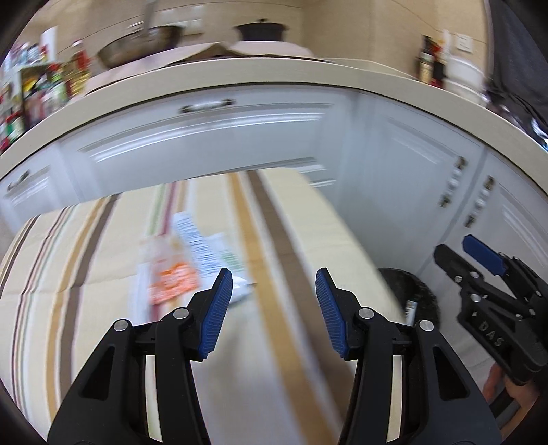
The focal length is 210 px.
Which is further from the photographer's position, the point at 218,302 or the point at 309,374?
the point at 309,374

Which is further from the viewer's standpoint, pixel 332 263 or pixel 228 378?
pixel 332 263

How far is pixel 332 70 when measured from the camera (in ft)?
1.38

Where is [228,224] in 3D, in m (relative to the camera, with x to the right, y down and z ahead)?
(-0.062, 0.004, 0.277)

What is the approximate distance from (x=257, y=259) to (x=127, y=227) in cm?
21.1

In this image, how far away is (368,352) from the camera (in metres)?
0.05

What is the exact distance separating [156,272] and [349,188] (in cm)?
65.0

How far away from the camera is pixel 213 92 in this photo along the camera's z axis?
38.2 cm

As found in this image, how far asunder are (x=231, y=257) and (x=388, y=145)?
0.49m

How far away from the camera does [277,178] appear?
1.224ft

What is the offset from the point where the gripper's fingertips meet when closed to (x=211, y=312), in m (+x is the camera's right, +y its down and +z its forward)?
(-0.028, 0.005, -0.047)

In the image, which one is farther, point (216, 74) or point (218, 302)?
point (216, 74)

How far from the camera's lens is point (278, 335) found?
0.17 metres

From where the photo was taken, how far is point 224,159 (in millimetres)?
503

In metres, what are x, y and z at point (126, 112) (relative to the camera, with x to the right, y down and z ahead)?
(-0.319, -0.234, 0.325)

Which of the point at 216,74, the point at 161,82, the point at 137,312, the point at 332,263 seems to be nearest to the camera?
the point at 137,312

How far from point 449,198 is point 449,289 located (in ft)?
0.73

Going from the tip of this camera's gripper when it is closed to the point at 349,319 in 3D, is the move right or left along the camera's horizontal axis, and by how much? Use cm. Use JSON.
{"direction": "right", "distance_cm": 3.0}

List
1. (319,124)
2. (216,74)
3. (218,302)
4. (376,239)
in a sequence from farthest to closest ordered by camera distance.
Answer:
(376,239) > (319,124) > (216,74) > (218,302)

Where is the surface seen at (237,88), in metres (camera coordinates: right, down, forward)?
(-0.083, -0.293, 0.396)

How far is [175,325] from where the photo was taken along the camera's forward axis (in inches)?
2.67

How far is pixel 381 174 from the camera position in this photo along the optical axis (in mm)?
530

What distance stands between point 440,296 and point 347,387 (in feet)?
1.50

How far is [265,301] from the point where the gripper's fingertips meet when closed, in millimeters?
76

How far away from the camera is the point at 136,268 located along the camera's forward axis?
21.4 cm

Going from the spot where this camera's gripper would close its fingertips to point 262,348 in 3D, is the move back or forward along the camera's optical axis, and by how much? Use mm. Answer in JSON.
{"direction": "forward", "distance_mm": 27}

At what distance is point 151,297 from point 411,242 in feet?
1.88
